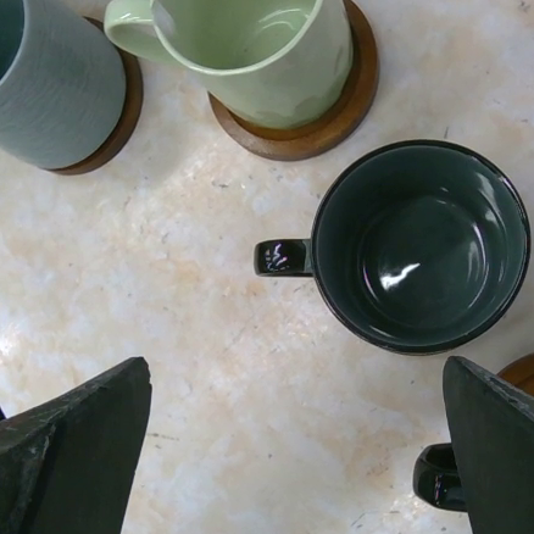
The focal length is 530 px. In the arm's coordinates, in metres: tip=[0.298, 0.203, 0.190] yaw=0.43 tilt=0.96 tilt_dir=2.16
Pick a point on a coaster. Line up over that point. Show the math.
Coaster: at (300, 143)
Going straight down, the gripper lands at: (363, 350)
Error right in the image: about -0.036 m
Error up in the image: about 0.125 m
Image right, in the arm's axes = (cos(yaw), sin(yaw)) = (cos(0.43), sin(0.43)) = (0.909, 0.417)
Image up, in the arm's axes = (-sin(yaw), cos(yaw)) = (-0.417, 0.909)
Move = error right * image right + error up * image up = -0.036 * (0.909, 0.417) + 0.125 * (-0.417, 0.909) = (-0.085, 0.099) m
Goal = tip + move = (0.298, 0.203) + (-0.085, 0.099) = (0.213, 0.302) m
Distance to move = sqrt((-0.085)^2 + 0.099^2) = 0.130 m
Lined up before the move (within 0.02 m)? 0.130 >= 0.02, so no
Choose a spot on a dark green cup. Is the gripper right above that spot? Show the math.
Dark green cup: at (411, 255)
Going straight down, the gripper lands at: (363, 350)
Error right in the image: about 0.029 m
Error up in the image: about 0.054 m
Image right, in the arm's axes = (cos(yaw), sin(yaw)) = (cos(0.43), sin(0.43)) = (0.909, 0.417)
Image up, in the arm's axes = (-sin(yaw), cos(yaw)) = (-0.417, 0.909)
Move = error right * image right + error up * image up = 0.029 * (0.909, 0.417) + 0.054 * (-0.417, 0.909) = (0.004, 0.061) m
Goal = tip + move = (0.298, 0.203) + (0.004, 0.061) = (0.302, 0.264) m
Distance to move = sqrt(0.004^2 + 0.061^2) = 0.061 m
Lined up (within 0.02 m)? 0.061 >= 0.02, so no
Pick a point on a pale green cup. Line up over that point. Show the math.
Pale green cup: at (232, 43)
Going straight down, the gripper lands at: (363, 350)
Error right in the image: about -0.076 m
Error up in the image: about 0.184 m
Image right, in the arm's axes = (cos(yaw), sin(yaw)) = (cos(0.43), sin(0.43)) = (0.909, 0.417)
Image up, in the arm's axes = (-sin(yaw), cos(yaw)) = (-0.417, 0.909)
Move = error right * image right + error up * image up = -0.076 * (0.909, 0.417) + 0.184 * (-0.417, 0.909) = (-0.146, 0.136) m
Goal = tip + move = (0.298, 0.203) + (-0.146, 0.136) = (0.152, 0.339) m
Distance to move = sqrt((-0.146)^2 + 0.136^2) = 0.200 m
Lined up before the move (within 0.02 m)? 0.200 >= 0.02, so no
